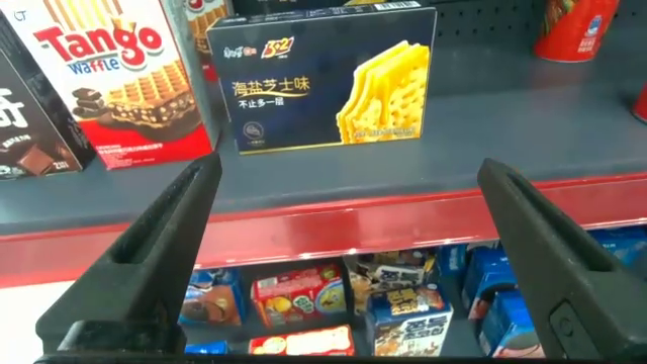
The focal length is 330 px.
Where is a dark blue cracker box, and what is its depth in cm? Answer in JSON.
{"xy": [324, 81], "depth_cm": 25.2}
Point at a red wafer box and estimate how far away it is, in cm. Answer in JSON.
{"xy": [111, 71], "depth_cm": 22.4}
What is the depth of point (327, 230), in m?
0.24
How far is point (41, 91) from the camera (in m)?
0.25
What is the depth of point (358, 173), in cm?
25.5
